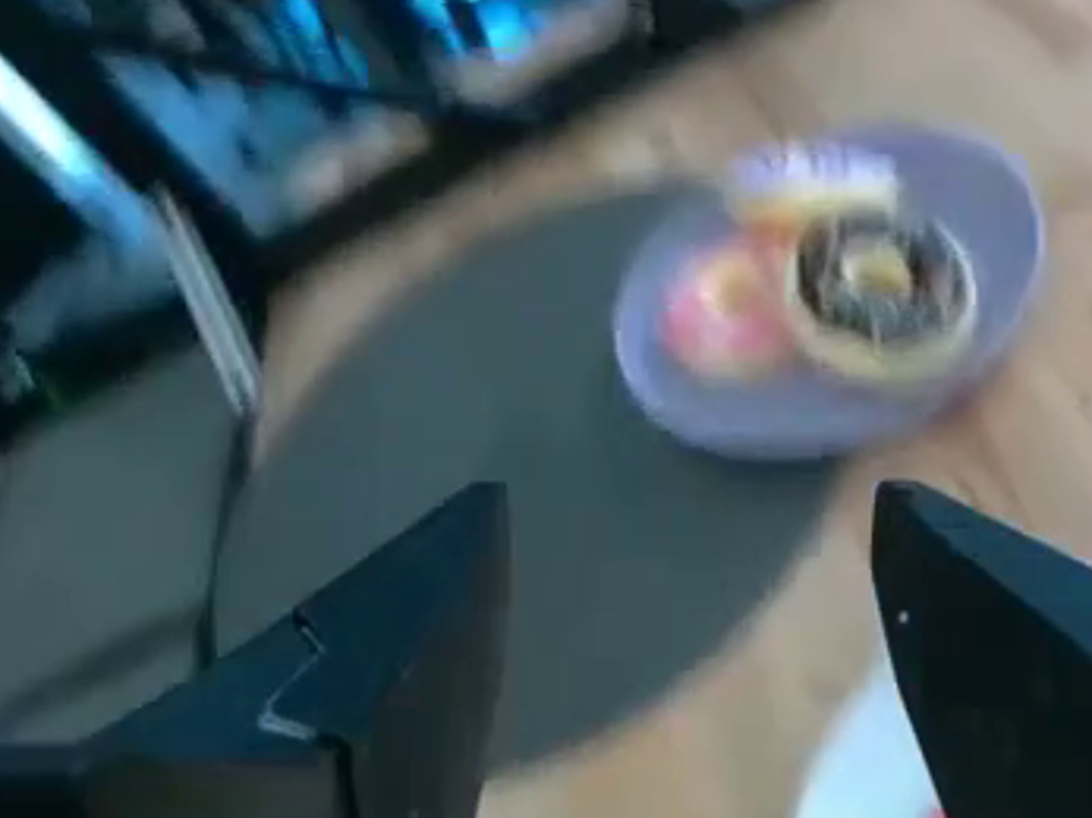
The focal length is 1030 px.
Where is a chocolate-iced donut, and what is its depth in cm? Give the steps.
Pixel: (882, 287)
Edge pixels: (788, 298), (973, 298)
Size in pixels = 973 - 788 = 185 px
Actual size ≈ 7.4 cm
Depth = focal length × actual size / size in pixels = 1030 × 7.4 / 185 = 41.2 cm
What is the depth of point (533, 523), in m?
0.479
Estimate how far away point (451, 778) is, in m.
0.081
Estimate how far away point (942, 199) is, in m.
0.480
